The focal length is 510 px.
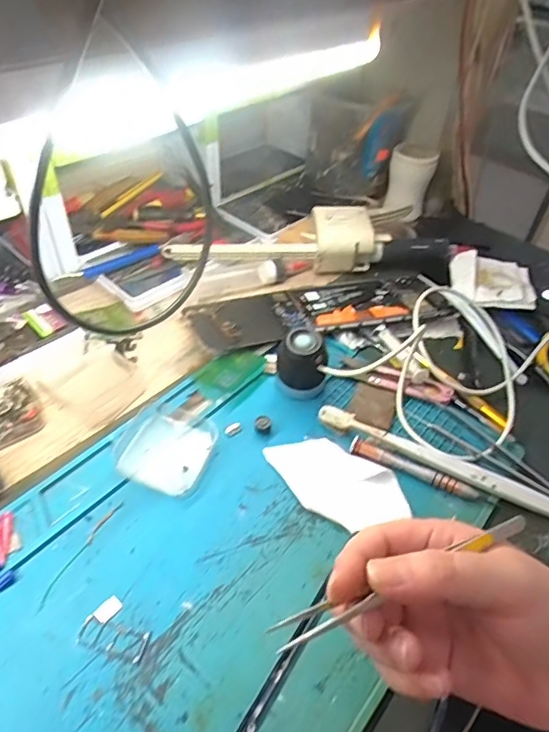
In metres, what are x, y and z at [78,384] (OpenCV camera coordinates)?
(-0.162, 0.016, 0.420)

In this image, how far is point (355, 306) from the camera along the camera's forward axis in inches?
19.41

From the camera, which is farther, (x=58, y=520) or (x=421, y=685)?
(x=58, y=520)

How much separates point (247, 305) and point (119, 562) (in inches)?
10.59

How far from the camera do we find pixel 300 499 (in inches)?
14.03

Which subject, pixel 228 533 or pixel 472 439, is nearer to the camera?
pixel 228 533

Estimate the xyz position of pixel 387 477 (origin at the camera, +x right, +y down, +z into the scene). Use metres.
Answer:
(0.082, 0.081, 0.370)

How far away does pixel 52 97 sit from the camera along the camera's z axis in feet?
1.819

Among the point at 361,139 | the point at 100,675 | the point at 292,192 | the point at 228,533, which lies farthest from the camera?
the point at 292,192

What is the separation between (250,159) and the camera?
0.790 m

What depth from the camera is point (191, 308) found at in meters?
0.497

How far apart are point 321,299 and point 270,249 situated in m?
0.089

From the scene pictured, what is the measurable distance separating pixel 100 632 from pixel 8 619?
5.4 centimetres

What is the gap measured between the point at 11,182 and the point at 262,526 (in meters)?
0.368

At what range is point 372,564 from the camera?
8.59 inches

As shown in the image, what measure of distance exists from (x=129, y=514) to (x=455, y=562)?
8.56 inches

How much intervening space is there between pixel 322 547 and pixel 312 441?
0.269ft

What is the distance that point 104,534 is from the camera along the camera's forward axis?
1.091ft

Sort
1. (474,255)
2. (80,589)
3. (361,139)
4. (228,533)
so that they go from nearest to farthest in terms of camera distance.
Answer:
(80,589) < (228,533) < (474,255) < (361,139)

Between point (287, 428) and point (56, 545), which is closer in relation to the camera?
point (56, 545)

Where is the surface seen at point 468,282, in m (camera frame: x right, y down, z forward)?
(0.211, -0.091, 0.554)

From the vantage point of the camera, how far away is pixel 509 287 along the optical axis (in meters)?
0.528

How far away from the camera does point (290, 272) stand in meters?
0.549
